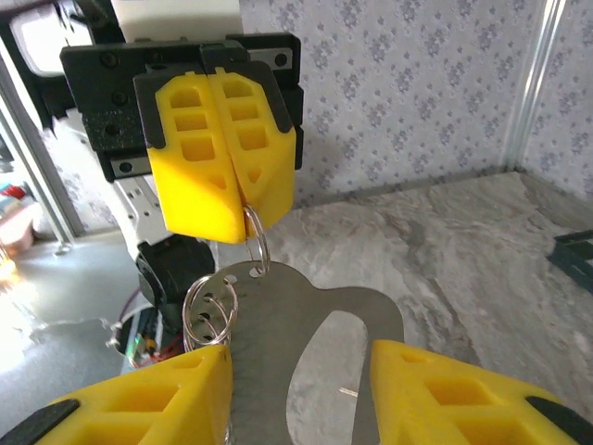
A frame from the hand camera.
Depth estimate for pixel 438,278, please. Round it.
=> 57 centimetres.
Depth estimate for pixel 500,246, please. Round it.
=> 62 centimetres.
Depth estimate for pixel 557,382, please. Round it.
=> 41 centimetres.
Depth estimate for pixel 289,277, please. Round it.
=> 12 centimetres.
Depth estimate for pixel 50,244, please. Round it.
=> 73 centimetres.
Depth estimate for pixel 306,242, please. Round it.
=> 67 centimetres.
